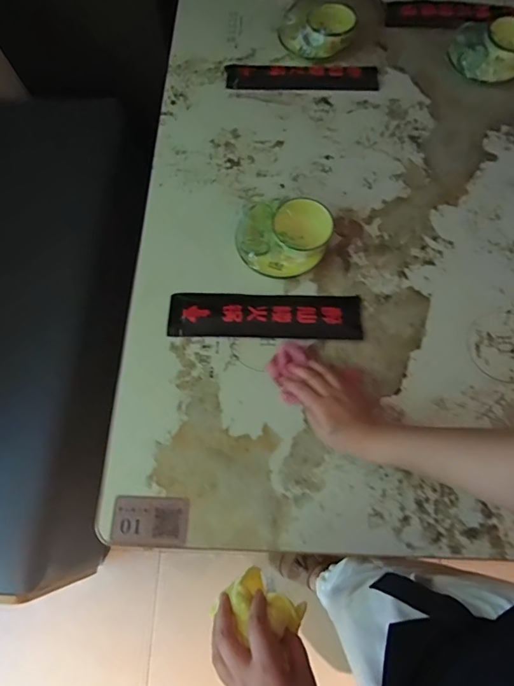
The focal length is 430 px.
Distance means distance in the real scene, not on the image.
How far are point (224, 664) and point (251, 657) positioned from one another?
0.032 metres

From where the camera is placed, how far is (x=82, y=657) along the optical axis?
1230 millimetres

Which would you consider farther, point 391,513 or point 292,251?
point 292,251

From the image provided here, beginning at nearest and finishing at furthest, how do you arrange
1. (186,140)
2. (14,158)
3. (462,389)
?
(462,389)
(186,140)
(14,158)

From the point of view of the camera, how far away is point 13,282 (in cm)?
139.6

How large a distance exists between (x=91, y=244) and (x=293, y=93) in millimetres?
927

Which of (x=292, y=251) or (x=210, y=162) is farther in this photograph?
(x=210, y=162)

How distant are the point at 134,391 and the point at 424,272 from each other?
49.7cm

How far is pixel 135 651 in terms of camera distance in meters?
1.218

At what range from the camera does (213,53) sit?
88.6 centimetres

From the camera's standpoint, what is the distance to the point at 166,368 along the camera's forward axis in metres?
0.650

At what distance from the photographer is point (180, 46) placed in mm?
877

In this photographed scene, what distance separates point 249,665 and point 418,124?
0.883m

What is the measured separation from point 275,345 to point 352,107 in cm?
51.0

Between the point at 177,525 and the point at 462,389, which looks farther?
the point at 462,389

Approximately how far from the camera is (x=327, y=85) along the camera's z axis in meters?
0.845

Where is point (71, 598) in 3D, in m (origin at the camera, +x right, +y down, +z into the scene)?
(-0.542, 0.747, 1.260)

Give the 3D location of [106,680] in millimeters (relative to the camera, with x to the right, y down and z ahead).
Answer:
(-422, 948, 1211)

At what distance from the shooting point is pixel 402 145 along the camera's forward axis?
800 mm

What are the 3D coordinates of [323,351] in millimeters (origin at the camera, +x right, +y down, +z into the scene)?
(101, 13, 657)

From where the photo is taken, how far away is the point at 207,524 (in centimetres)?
57.4

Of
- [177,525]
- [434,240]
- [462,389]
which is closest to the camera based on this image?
[177,525]

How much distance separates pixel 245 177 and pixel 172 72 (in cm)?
29.8
